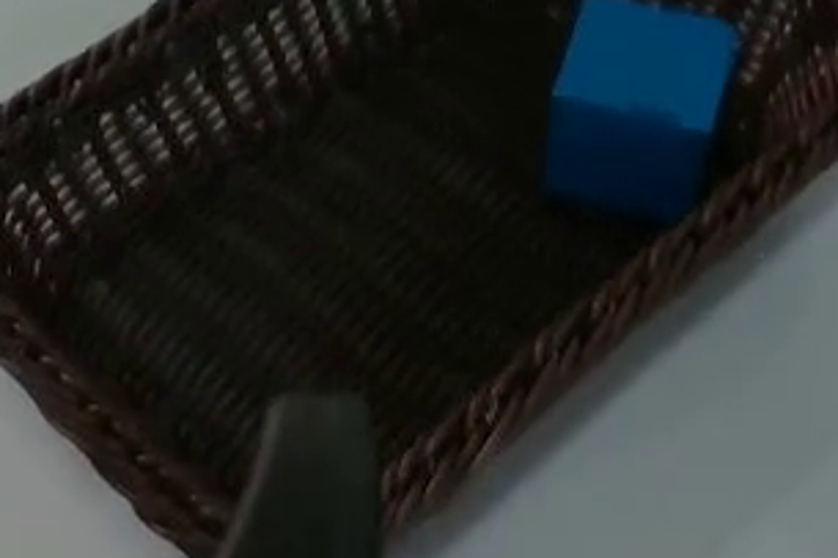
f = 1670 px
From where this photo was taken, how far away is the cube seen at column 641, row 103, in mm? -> 540 millimetres
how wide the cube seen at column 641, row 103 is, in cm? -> 5.2 centimetres
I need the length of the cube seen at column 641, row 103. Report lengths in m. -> 0.073 metres
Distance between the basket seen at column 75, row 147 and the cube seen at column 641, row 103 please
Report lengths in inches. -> 7.3 inches
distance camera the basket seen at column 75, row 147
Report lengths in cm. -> 55.9 centimetres
